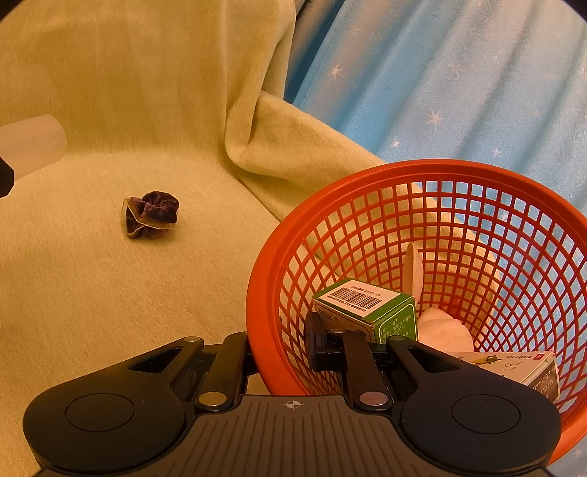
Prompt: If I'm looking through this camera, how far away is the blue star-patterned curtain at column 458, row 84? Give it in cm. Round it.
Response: Close to 35 cm.

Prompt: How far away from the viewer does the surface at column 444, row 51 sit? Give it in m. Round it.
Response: That's 0.32 m.

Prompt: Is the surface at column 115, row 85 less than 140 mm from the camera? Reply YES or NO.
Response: NO.

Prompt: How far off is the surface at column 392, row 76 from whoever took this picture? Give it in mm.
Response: I'd say 404 mm.

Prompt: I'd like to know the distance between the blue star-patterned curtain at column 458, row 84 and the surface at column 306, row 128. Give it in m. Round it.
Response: Roughly 0.31 m in a straight line.

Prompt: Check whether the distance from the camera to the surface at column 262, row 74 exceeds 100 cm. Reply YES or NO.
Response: NO.

